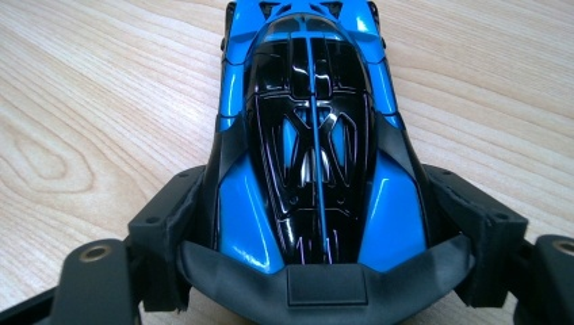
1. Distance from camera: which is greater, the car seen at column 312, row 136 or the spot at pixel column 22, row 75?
the spot at pixel column 22, row 75
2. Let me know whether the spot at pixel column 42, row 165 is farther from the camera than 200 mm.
no
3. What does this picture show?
A shiny blue and black toy car sits on a light wood-grain surface, with a black gripper around its near end.
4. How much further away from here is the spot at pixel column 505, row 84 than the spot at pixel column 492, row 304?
75 mm
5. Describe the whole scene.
A glossy blue and black toy sports car is seen from above on a pale wood-grain surface. Black gripper parts reach in from the bottom corners and surround the near end of the car. Nothing else is on the visible part of the surface.
